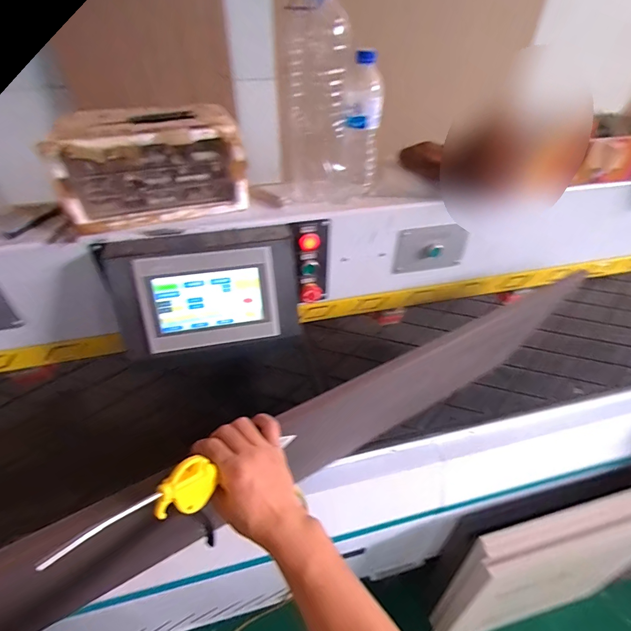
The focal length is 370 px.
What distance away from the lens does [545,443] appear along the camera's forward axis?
0.90 m

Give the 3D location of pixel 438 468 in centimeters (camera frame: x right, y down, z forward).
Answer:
(27.8, 34.7, 83.2)

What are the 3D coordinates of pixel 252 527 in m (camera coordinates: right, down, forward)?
(-0.064, 0.217, 0.375)

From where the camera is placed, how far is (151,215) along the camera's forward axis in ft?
1.91

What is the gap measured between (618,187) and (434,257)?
1.369 ft

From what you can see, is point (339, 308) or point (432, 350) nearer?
point (432, 350)

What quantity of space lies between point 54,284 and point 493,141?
81.9 centimetres

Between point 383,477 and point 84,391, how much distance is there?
756 mm

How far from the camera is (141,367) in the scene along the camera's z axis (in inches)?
24.36

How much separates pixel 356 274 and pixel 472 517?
2.388ft

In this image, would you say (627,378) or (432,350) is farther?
(627,378)

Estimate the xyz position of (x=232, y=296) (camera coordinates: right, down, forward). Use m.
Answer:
(-0.133, -0.030, 0.587)

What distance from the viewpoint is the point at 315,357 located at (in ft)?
3.39

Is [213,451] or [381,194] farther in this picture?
[381,194]

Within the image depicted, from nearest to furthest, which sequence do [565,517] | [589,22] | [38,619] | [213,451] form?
1. [213,451]
2. [38,619]
3. [589,22]
4. [565,517]

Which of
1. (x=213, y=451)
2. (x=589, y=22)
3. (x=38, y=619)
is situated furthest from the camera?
(x=589, y=22)

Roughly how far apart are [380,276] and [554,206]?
37.0 cm

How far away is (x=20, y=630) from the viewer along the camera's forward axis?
51.8cm

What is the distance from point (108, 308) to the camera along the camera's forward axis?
27.69 inches

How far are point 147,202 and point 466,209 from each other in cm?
56.5

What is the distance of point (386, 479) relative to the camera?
806 millimetres

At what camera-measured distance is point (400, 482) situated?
2.676ft

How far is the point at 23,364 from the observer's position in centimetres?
66.6
